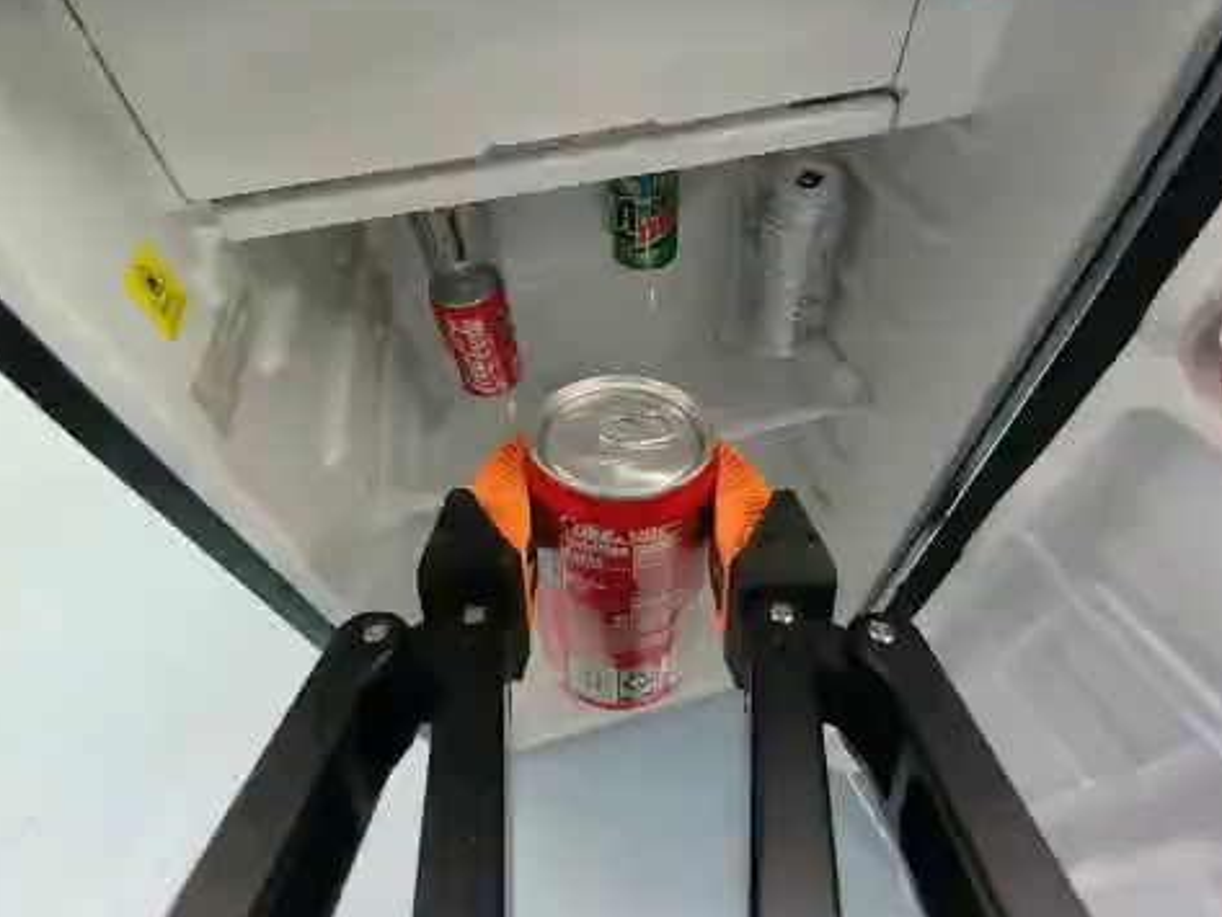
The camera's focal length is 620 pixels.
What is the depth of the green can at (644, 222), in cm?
62.0
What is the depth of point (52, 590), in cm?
82.1
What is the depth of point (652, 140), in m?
0.30
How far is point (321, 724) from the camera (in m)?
0.10
